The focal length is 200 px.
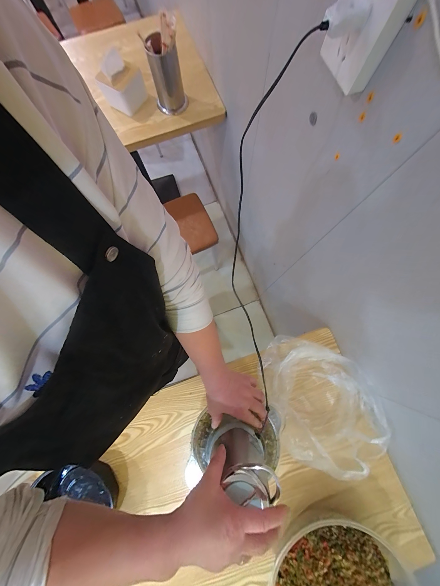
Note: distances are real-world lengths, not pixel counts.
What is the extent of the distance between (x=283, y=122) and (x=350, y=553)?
96.0 cm

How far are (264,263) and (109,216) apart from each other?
87.4 centimetres

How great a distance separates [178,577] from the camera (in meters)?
0.50

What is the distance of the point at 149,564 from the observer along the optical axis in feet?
0.72

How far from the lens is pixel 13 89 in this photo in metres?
0.11

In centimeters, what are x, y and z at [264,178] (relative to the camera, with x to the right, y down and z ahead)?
(16.0, -41.8, 73.3)

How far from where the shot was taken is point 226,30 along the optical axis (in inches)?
24.48

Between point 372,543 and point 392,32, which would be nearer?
point 392,32

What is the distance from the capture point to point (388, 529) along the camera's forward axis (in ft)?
1.67

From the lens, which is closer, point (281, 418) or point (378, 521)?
point (281, 418)

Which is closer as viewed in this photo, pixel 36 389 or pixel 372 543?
pixel 36 389

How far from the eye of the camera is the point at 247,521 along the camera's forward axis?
25.0cm

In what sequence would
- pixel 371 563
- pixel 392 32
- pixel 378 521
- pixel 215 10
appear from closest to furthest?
pixel 392 32
pixel 371 563
pixel 378 521
pixel 215 10

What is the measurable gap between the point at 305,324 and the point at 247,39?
895 millimetres

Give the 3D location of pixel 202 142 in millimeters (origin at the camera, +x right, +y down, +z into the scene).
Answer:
(-126, -1080, 1443)

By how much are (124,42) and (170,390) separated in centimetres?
137.8

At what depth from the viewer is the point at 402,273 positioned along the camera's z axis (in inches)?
15.57

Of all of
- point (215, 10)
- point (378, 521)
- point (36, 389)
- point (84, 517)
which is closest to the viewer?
point (36, 389)

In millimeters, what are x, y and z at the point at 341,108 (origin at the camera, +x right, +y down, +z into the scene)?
(191, -291, 317)

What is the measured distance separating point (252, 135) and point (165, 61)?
38.6 centimetres

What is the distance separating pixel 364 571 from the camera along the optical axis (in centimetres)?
41.6

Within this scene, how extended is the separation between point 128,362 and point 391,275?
50.3cm

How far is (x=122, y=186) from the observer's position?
174 mm
